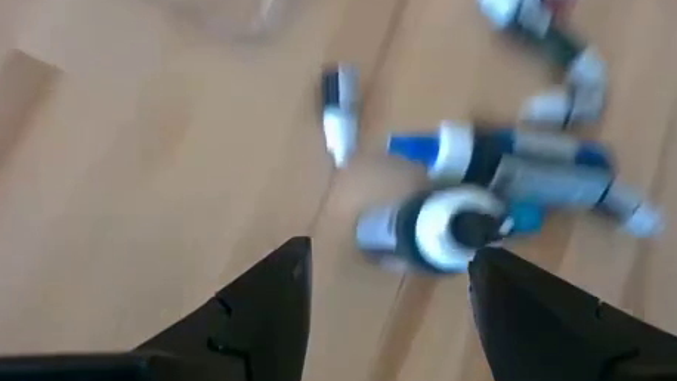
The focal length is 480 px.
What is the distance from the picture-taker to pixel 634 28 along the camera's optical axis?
0.36 m

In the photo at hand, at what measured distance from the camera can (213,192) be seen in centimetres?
27.0

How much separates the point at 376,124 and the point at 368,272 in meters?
0.09

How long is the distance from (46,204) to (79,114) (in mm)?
51

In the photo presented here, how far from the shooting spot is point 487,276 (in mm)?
95

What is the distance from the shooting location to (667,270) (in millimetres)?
327

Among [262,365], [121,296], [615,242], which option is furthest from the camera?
[615,242]

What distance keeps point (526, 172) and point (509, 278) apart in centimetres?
20.7

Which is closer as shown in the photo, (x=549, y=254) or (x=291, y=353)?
(x=291, y=353)

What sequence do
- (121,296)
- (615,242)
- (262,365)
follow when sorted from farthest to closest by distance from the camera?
(615,242) > (121,296) > (262,365)

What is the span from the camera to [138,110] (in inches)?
10.59

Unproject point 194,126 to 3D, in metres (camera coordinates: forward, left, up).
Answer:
(0.274, 0.082, 0.037)

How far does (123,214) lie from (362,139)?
142 mm

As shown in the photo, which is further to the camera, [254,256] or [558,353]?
[254,256]

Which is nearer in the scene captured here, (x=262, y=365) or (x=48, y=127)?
(x=262, y=365)

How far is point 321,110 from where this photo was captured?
291 mm

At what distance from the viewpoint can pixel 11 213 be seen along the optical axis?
247 millimetres

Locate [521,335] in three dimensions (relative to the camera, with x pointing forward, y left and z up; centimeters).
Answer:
(8.2, -3.2, -2.5)

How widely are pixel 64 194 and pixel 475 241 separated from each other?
20.9cm

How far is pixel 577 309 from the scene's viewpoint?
72 mm

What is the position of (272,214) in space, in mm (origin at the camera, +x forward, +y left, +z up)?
(275, 37, -14)

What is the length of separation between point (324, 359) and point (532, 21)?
250 mm

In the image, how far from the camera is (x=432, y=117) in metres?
0.31
